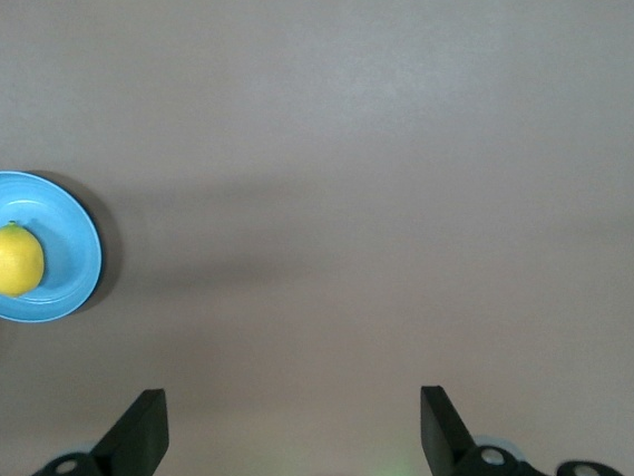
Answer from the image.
1. Work out how far the blue plate near x=70, y=234 is from the camera's viewpoint. Reply in plain English.
That's 554 mm.
2. how far away is the lemon near x=11, y=260 from the blue plate near x=70, y=234
Reply in plain English.
Estimated: 70 mm.
3. which is deeper the surface at x=341, y=433 or the lemon near x=11, y=260
Reply in plain English.
Farther: the surface at x=341, y=433
4. Give the depth of the surface at x=208, y=275 relative to the camera. Reply in plain English.
Its depth is about 583 mm.
5. The surface at x=360, y=50 from the surface at x=582, y=197, distance? Reply in plain English.
Approximately 351 mm.
6. Along the viewing direction, how far away is the surface at x=164, y=249? Reply in plain English.
573 mm from the camera.
7. Q: distance between the surface at x=110, y=248 and the surface at x=56, y=136? Reply in plain English.
roughly 153 mm
8. How far into the scene is the surface at x=360, y=50, counting from the camera? Reply in plain English.
Approximately 516 mm.
